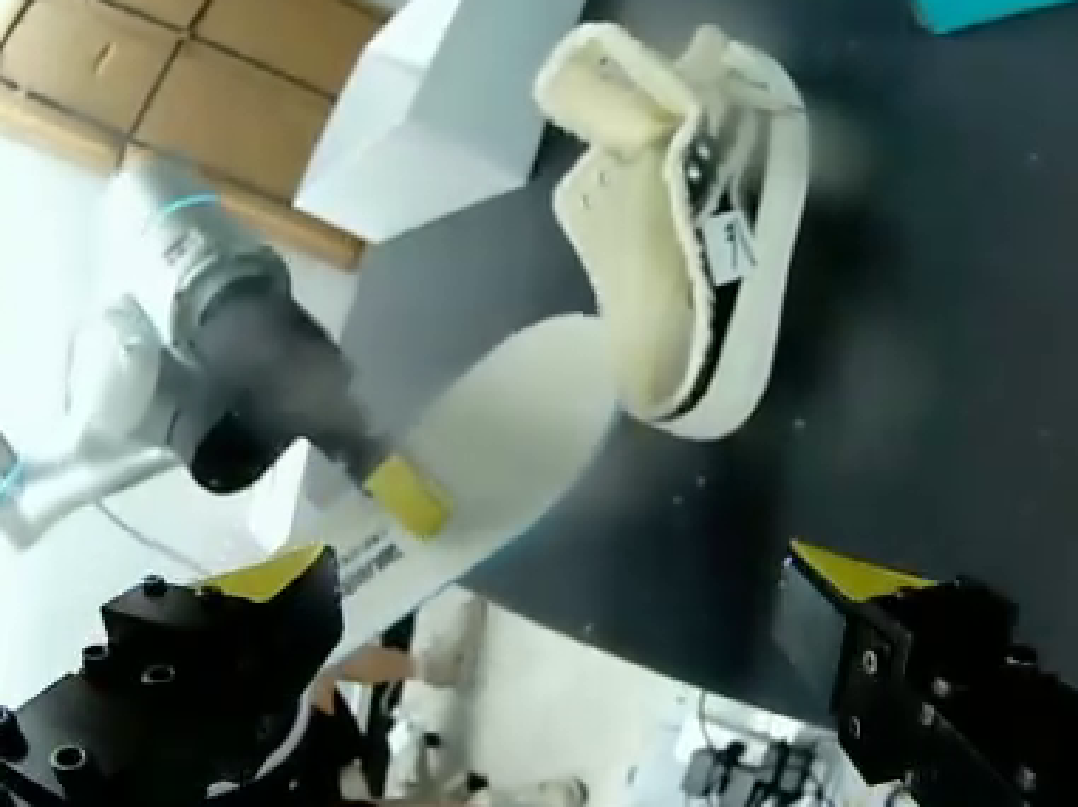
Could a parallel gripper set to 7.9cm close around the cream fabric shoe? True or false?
False
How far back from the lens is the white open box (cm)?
50.6cm
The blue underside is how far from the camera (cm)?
30.3cm
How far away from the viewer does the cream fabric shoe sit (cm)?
27.2cm
